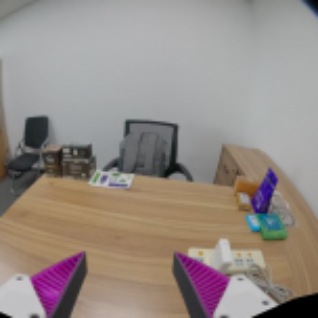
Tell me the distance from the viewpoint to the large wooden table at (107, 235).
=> 20.9 in
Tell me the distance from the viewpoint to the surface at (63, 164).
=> 30.0 in
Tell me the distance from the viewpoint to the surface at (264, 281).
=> 15.3 in
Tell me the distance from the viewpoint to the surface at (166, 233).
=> 22.5 in
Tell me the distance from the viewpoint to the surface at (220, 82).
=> 66.2 in
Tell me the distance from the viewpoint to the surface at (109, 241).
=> 20.0 in
